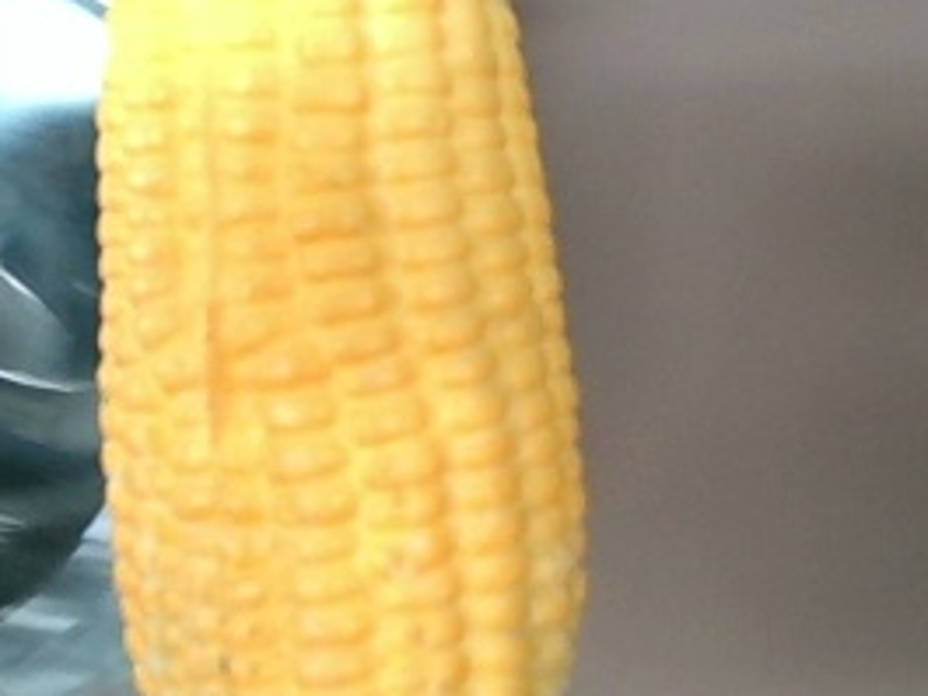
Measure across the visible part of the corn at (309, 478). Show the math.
True size ≈ 4.3 cm
Opposite edges: (112, 486), (574, 469)
Size in pixels = √((574 − 112)² + (486 − 469)²) = 462 px
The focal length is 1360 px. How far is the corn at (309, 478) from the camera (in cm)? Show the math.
Distance from the camera = focal length × true size / size in pixels = 1360 × 4.3 / 462 = 12.7 cm
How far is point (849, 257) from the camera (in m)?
0.375
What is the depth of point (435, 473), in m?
0.120
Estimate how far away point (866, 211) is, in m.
0.371
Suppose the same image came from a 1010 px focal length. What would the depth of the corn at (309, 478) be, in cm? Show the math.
Distance from the camera = focal length × true size / size in pixels = 1010 × 4.3 / 462 = 9.4 cm
